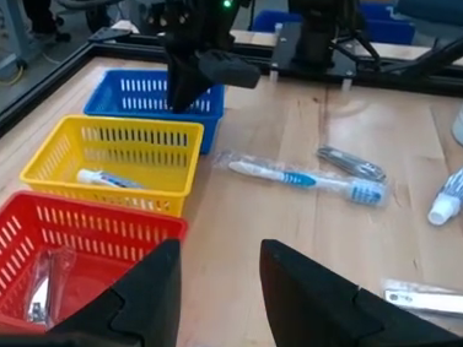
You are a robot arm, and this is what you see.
Say someone nudges the white-blue tube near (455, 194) straight toward the middle of the picture. Would it slide right or left? -> left
To reach the white-blue tube from the image centre, should the gripper move away from or towards the image's left edge? -> away from
